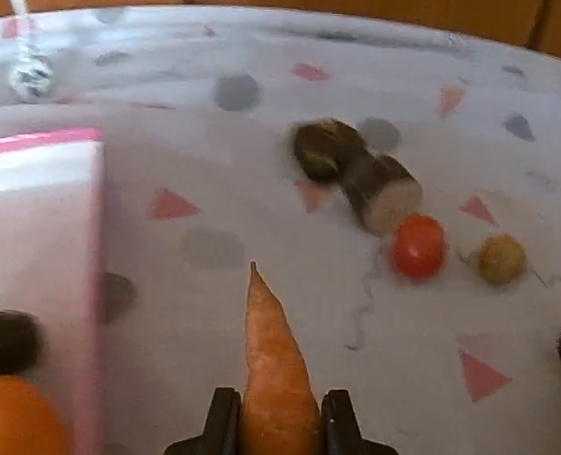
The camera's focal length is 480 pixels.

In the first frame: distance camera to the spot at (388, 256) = 23.4 centimetres
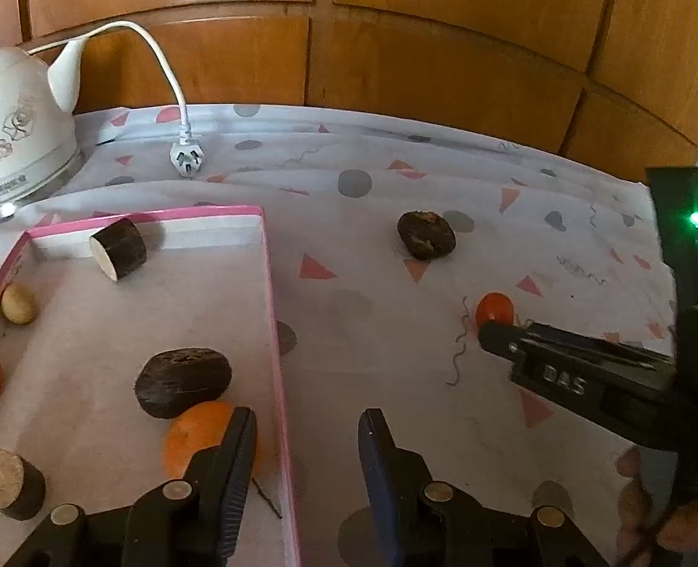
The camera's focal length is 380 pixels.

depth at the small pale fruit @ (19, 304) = 16.8 centimetres
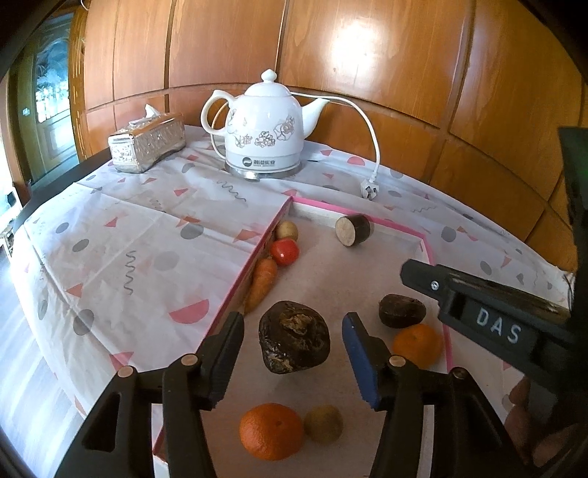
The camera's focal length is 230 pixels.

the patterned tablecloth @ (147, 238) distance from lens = 24.0 centimetres
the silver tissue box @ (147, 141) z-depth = 35.6 centimetres
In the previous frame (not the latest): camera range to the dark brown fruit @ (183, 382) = 14.2 centimetres
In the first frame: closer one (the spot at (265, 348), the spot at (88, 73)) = The spot at (265, 348)
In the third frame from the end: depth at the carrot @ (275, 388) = 10.9 centimetres
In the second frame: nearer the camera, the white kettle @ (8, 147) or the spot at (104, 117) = The white kettle @ (8, 147)
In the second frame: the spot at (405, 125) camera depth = 44.5 centimetres
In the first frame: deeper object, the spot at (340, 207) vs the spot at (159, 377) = The spot at (340, 207)
